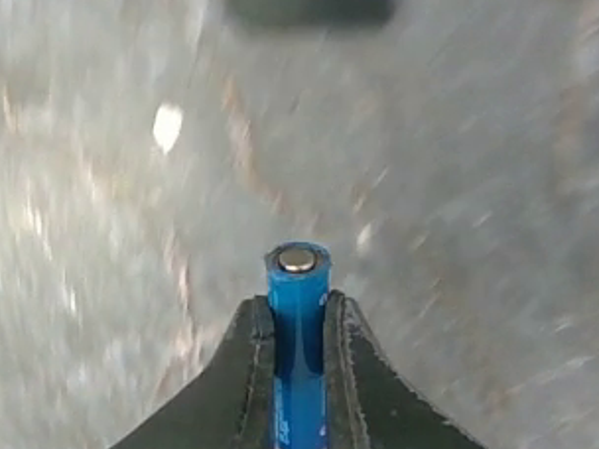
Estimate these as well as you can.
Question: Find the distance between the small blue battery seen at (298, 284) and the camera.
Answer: 5.3 in

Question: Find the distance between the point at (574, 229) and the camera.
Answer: 8.4 in

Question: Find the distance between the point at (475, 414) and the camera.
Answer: 8.9 in

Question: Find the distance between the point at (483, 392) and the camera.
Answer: 8.9 in

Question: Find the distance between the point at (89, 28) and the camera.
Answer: 7.7 in

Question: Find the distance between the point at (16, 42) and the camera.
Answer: 7.8 in

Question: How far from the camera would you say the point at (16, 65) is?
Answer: 7.8 in

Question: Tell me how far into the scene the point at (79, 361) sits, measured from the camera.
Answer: 8.7 in

